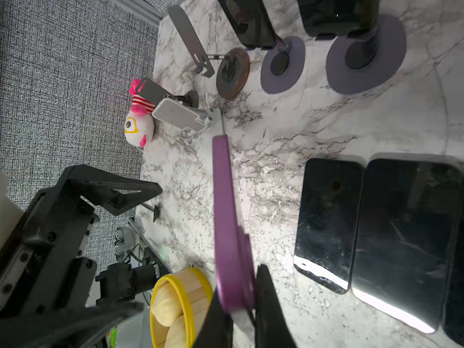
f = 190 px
Q1. What's the actual width across the black phone seen at (x=333, y=179)? Give it in millimeters.
A1. approximately 68 millimeters

Q2. Compute the real length of the black phone seen at (x=333, y=179). Give it in millimeters.
A2. approximately 145 millimeters

Q3. How far away from the viewer does the dark phone seen at (x=246, y=12) sit? Give it in millimeters.
A3. approximately 232 millimeters

